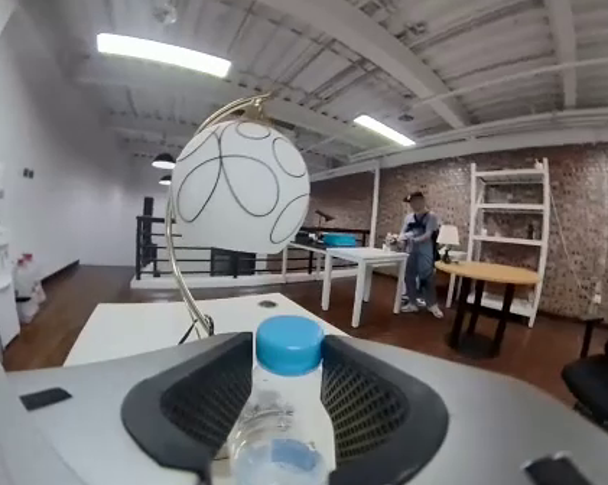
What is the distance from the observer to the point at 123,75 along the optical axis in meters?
1.763

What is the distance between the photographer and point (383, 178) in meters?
4.591

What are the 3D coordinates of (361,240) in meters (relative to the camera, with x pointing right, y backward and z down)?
(1.353, -5.051, -0.040)

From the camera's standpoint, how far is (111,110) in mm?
2874

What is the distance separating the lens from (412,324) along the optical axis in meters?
2.341

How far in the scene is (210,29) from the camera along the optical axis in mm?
1524

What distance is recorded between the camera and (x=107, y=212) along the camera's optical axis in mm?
3438

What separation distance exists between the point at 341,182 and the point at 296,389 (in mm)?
5700

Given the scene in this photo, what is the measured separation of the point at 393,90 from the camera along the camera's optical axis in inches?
99.96

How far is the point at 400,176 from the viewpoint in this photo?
4245 mm

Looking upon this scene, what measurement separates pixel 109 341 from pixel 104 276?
11.666ft

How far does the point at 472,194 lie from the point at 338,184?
3578mm

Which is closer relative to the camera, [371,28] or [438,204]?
[371,28]

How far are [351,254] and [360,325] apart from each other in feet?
2.562

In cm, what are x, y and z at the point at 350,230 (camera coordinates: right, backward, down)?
(98.8, -461.4, -25.4)

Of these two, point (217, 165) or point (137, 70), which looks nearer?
point (217, 165)
